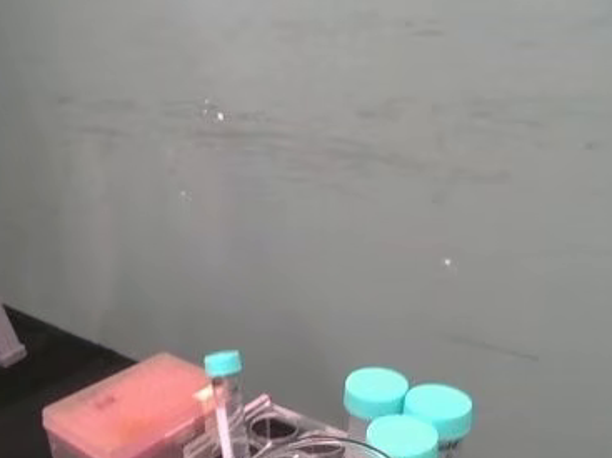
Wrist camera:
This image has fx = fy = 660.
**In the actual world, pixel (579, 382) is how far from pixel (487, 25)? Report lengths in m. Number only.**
0.360

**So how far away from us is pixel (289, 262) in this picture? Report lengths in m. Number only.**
0.851

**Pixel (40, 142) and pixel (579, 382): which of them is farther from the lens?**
pixel (40, 142)

